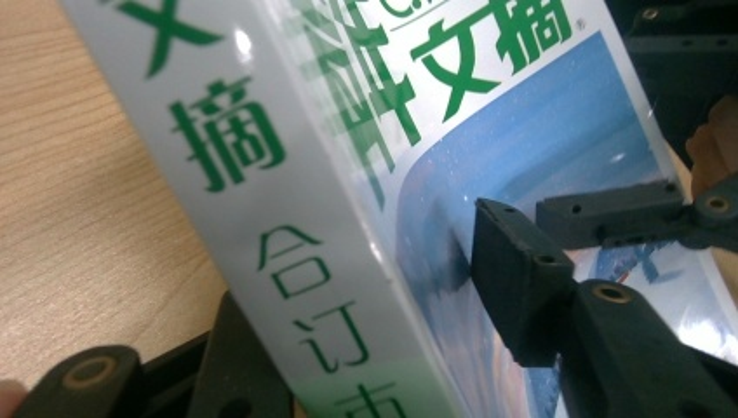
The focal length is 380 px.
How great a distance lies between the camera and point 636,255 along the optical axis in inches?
6.53

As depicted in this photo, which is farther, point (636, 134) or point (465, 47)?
point (636, 134)

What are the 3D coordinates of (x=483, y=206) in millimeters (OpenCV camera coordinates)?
(29, -1, 97)

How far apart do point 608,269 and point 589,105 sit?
70 mm

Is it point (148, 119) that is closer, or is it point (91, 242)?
point (148, 119)

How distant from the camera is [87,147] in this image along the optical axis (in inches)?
4.22

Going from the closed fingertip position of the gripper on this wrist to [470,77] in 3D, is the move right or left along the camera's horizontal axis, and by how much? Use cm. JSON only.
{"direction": "right", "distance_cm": 2.3}

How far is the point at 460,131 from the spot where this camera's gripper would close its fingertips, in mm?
37

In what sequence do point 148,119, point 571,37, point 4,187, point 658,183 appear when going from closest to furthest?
point 148,119 < point 4,187 < point 658,183 < point 571,37

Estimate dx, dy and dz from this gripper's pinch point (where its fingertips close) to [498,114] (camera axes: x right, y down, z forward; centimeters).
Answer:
(3.4, -4.0, 1.4)

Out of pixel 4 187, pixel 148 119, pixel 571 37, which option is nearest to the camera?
pixel 148 119

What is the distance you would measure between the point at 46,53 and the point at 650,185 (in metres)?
0.186

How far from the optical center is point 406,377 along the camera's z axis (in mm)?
52

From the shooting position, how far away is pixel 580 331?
0.063 meters

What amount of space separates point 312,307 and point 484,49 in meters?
0.107

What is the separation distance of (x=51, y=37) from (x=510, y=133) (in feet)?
0.481

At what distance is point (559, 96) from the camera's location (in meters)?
0.142

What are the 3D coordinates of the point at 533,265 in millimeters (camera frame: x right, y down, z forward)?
(31, 11, 71)

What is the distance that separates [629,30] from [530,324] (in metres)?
0.156

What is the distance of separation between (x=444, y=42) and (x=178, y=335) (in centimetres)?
11.5

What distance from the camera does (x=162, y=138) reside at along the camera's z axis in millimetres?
41

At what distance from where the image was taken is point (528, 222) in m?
0.089

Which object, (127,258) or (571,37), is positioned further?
(571,37)

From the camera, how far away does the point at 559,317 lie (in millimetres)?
73

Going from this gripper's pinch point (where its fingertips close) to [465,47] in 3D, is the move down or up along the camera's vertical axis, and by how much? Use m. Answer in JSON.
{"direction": "up", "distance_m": 0.058}

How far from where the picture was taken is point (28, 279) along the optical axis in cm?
9.2

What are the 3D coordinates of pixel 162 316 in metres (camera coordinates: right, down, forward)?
(-0.057, 0.029, 0.103)
